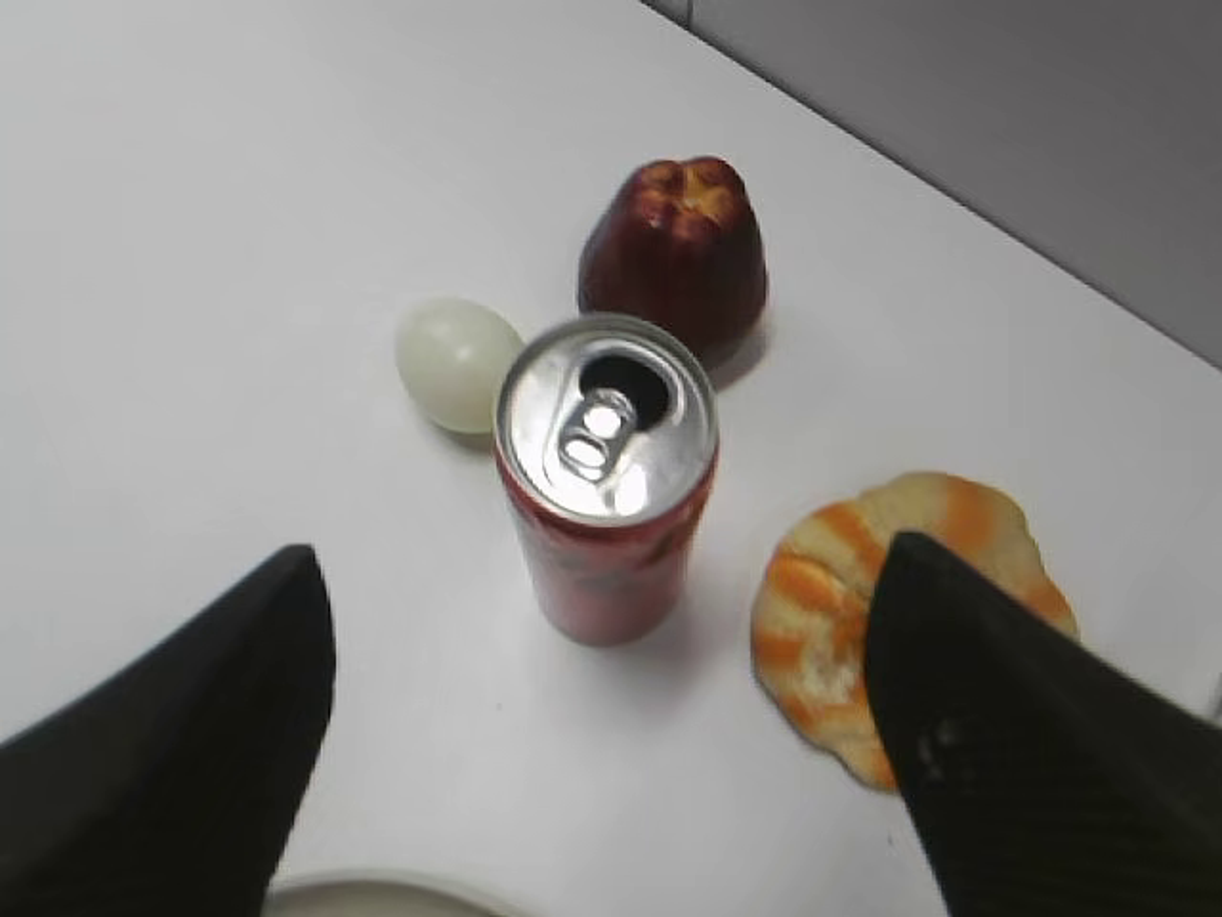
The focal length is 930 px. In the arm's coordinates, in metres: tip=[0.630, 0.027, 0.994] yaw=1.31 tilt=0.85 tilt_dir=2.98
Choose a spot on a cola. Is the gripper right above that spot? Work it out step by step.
Cola: at (608, 478)
Going straight down, the gripper lands at: (667, 756)
Error right in the image ≈ -0.008 m
Error up in the image ≈ 0.052 m
Image right, in the arm's axes = (cos(yaw), sin(yaw)) = (cos(1.31), sin(1.31)) = (0.258, 0.966)
Image up, in the arm's axes = (-sin(yaw), cos(yaw)) = (-0.966, 0.258)
Move = error right * image right + error up * image up = -0.008 * (0.258, 0.966) + 0.052 * (-0.966, 0.258) = (-0.052, 0.006) m
Target = tip + move = (0.630, 0.027) + (-0.052, 0.006) = (0.578, 0.033) m
Distance to move = sqrt((-0.052)^2 + 0.006^2) = 0.052 m
Lined up (within 0.02 m)? 0.052 >= 0.02, so no
